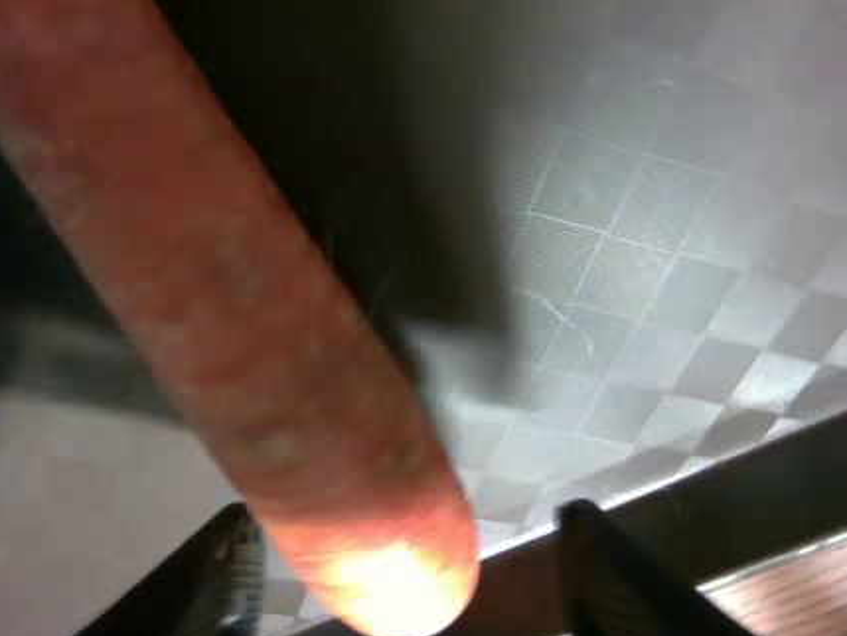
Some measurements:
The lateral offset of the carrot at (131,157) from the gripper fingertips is 1.0 inches left.
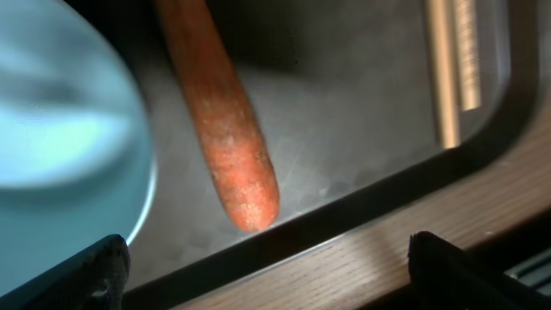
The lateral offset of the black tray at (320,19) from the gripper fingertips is 0.9 inches right.
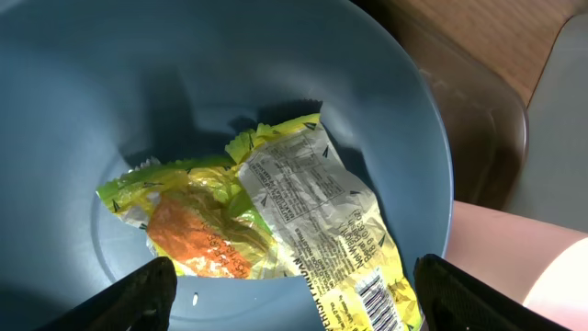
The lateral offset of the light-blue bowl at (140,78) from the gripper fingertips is 2.4 inches left.
